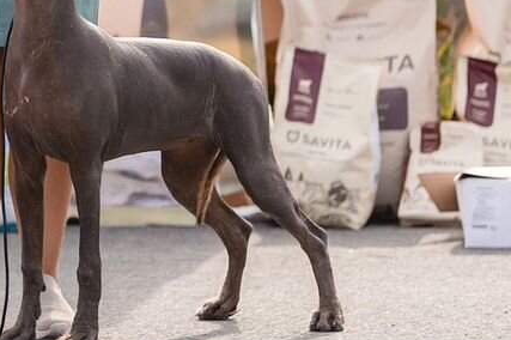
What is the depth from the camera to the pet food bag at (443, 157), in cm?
1083.6
